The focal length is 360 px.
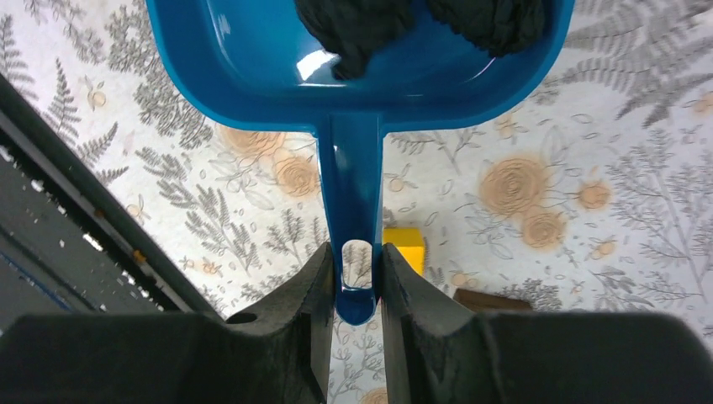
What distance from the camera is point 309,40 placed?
0.382ft

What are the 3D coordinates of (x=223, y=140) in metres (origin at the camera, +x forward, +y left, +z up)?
(0.227, 0.085, 0.041)

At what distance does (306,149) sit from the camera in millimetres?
229

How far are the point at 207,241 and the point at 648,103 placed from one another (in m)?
0.299

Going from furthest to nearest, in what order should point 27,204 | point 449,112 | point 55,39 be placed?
1. point 27,204
2. point 55,39
3. point 449,112

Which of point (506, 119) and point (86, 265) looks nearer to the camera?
point (506, 119)

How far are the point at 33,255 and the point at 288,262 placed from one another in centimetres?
18.3

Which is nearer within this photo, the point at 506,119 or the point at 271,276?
the point at 506,119

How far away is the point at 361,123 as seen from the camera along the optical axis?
4.42 inches

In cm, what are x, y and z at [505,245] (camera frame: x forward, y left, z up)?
(25.8, -10.4, -2.8)

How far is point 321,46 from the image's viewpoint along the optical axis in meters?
0.117

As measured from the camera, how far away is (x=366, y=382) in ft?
1.025

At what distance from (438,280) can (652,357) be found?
24.4 centimetres

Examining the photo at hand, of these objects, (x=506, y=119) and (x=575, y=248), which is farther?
(x=575, y=248)

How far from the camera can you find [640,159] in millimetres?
233

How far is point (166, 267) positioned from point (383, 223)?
16.4 centimetres

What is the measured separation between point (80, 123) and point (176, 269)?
115 mm

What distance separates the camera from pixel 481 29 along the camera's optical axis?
96mm

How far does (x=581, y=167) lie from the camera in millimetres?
235

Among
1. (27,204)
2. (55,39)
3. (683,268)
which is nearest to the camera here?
(55,39)

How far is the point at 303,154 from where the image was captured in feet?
0.757

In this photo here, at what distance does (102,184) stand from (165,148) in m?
0.053

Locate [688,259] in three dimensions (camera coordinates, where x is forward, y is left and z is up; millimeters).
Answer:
(264, -241, -39)
